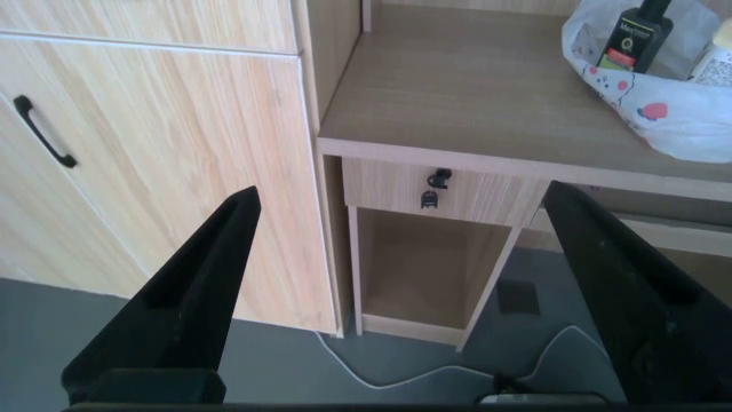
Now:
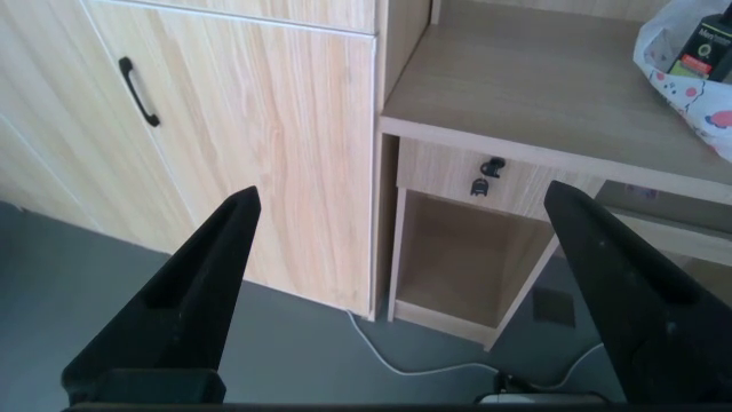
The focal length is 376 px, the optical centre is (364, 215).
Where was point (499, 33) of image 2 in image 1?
[433, 37]
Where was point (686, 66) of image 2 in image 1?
[613, 60]
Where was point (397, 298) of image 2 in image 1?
[363, 312]
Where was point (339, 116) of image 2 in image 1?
[273, 140]
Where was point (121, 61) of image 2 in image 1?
[17, 100]
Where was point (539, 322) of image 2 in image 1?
[505, 315]
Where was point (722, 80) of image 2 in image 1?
[645, 72]
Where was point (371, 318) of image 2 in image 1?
[339, 335]
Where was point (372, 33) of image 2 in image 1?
[295, 53]
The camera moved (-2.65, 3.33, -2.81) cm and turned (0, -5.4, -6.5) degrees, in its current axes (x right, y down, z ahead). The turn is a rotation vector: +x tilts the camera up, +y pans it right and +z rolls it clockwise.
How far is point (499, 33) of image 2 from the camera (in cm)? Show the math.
Match in image 1: (433, 37)
Lens distortion: small
Without the rotation = (433, 37) rotated by (0, 5.4, 6.5) degrees = (491, 44)
Parallax in y = 44 − 33 = 11 px
Pixels from centre = 44 − 215 = -171 px
Depth = (focal length × move down − pixels from centre × move ahead) ÷ parallax = (376 × 3.33 − (-171) × (-2.81)) ÷ 11 = (1252.08 − 480.51) ÷ 11 = 771.57 ÷ 11 = 70.1 cm
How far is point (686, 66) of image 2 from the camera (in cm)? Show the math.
Match in image 1: (613, 60)
Lens distortion: small
Without the rotation = (613, 60) rotated by (0, 5.4, 6.5) degrees = (685, 82)
Parallax in y = 82 − 66 = 16 px
Pixels from centre = 82 − 215 = -133 px
Depth = (focal length × move down − pixels from centre × move ahead) ÷ parallax = (376 × 3.33 − (-133) × (-2.81)) ÷ 16 = (1252.08 − 373.73) ÷ 16 = 878.35 ÷ 16 = 54.9 cm
